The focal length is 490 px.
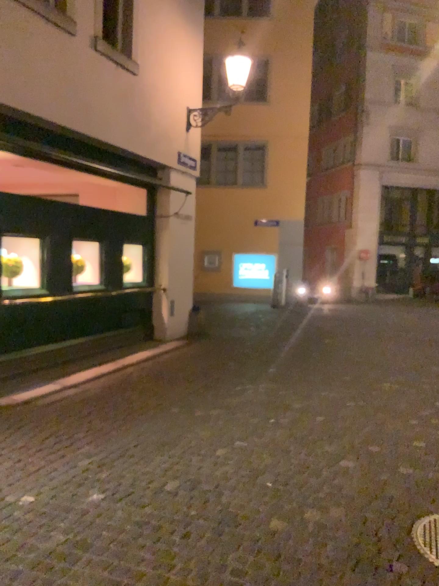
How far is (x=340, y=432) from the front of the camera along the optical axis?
4281 mm

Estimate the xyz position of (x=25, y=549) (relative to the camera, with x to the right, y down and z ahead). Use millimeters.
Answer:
(-1017, 1380, 2594)

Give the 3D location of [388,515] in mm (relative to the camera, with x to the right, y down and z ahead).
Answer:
(1025, 1375, 2973)

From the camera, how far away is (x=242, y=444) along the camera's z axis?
13.2 ft

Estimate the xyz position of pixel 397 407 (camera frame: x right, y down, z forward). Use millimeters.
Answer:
(1789, 1205, 4926)

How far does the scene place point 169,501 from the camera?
3066mm

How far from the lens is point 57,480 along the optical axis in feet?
11.1

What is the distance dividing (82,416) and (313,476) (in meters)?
2.33

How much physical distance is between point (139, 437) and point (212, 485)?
1.11 metres

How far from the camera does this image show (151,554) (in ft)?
8.29

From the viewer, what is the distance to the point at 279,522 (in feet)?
9.33

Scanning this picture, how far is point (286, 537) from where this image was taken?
2689mm

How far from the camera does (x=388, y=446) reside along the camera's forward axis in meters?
4.00

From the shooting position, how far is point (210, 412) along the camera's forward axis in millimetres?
4867
